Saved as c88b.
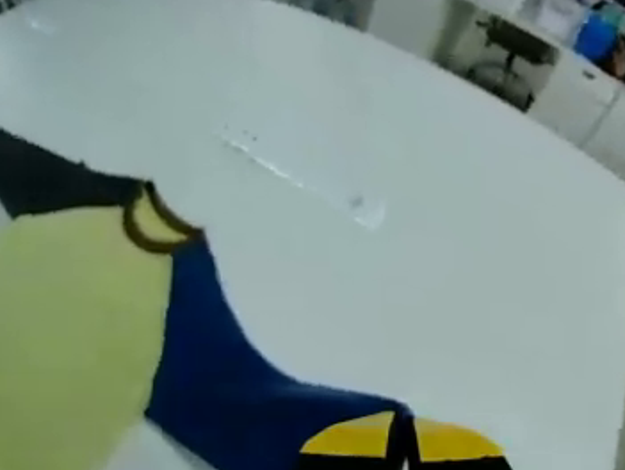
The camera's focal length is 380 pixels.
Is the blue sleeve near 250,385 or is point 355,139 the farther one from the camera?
Of the blue sleeve near 250,385 and point 355,139, the camera is farther from point 355,139.
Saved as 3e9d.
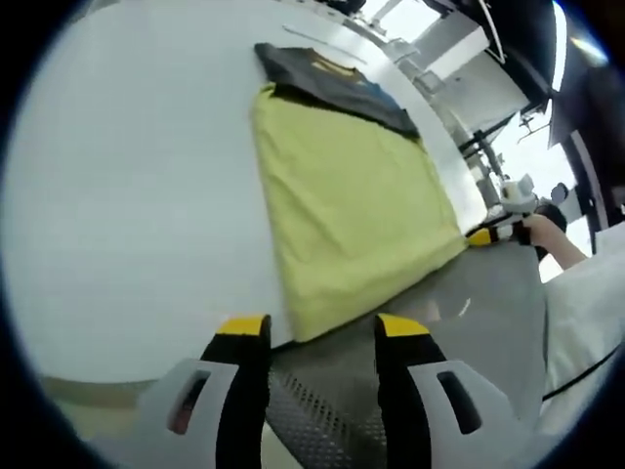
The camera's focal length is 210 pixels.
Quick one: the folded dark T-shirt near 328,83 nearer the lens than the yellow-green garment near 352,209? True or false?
False
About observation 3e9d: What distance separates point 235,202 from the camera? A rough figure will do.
From the lens, point 235,202 is about 0.14 m away.
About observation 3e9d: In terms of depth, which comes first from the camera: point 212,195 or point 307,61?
Of point 212,195 and point 307,61, the shallower in depth is point 212,195.
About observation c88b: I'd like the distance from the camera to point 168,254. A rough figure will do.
Along the camera's viewing axis, point 168,254 is 0.44 m out.
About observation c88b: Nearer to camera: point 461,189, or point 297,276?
Between point 461,189 and point 297,276, the one more in the foreground is point 297,276.
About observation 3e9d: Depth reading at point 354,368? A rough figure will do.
Point 354,368 has a depth from the camera of 0.14 m.
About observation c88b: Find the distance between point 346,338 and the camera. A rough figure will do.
The distance between the lens and point 346,338 is 0.40 m.
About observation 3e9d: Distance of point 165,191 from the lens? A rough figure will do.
The z-distance from the camera to point 165,191 is 0.11 m.
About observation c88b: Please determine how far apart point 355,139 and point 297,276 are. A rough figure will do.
The vector from point 355,139 to point 297,276 has a length of 0.29 m.
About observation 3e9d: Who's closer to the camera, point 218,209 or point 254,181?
Of point 218,209 and point 254,181, the shallower in depth is point 218,209.
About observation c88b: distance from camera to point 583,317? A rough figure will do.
From where the picture was taken, point 583,317 is about 0.44 m away.
